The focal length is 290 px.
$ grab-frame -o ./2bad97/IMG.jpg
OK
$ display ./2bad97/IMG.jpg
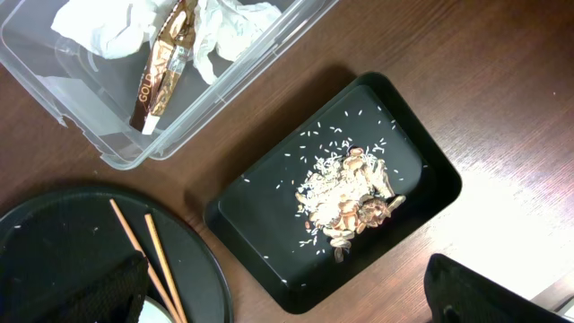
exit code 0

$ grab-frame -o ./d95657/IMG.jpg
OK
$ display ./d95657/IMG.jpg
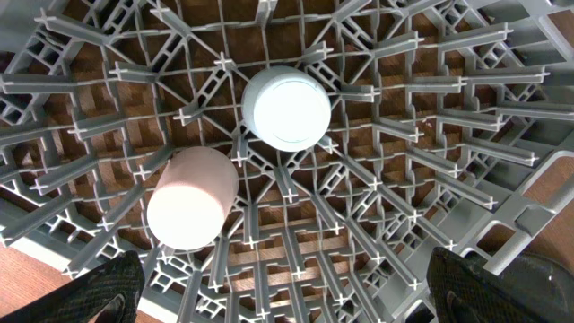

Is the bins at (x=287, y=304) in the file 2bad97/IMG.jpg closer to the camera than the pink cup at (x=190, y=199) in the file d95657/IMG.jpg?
No
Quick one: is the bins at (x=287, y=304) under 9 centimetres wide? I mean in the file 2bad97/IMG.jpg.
No
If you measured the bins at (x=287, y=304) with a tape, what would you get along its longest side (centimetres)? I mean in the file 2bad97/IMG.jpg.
27.9
